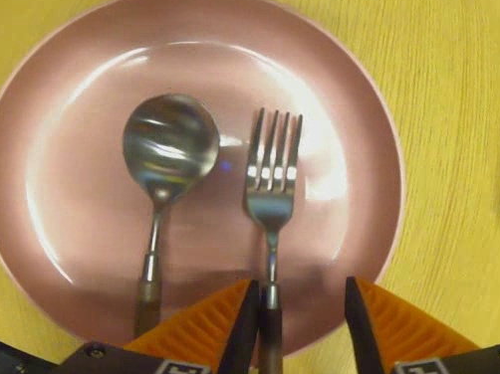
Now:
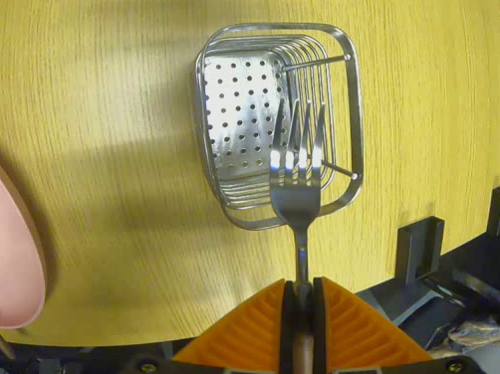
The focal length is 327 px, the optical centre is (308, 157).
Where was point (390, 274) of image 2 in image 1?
out of view
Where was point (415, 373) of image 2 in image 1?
on the gripper
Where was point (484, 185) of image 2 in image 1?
out of view
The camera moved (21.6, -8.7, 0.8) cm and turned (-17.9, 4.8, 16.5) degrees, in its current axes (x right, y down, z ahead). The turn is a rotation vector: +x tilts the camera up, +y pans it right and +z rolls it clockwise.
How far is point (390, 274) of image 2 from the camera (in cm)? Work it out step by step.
Match in image 1: out of view, so can't triangulate
Depth ≈ 36.1 cm
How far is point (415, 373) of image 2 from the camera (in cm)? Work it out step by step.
Match in image 1: it moves with the camera, so can't triangulate
Depth ≈ 6.3 cm
